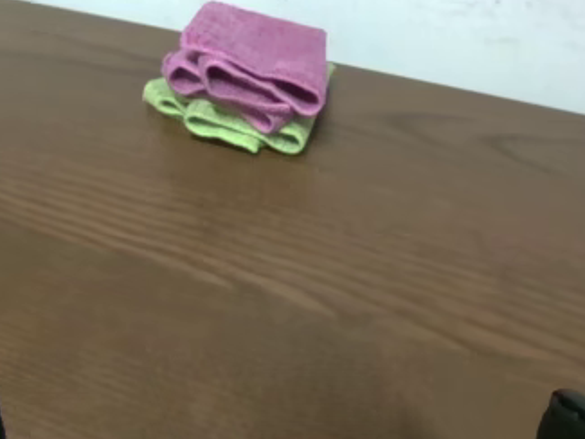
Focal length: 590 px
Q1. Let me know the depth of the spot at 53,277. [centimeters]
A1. approximately 33 cm

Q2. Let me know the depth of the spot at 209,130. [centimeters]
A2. approximately 44 cm

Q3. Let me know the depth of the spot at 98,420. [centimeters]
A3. approximately 26 cm

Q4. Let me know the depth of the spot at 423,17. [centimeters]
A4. approximately 60 cm

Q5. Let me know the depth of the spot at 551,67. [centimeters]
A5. approximately 60 cm

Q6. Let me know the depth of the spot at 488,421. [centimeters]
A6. approximately 29 cm

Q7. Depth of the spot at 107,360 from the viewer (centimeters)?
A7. approximately 29 cm

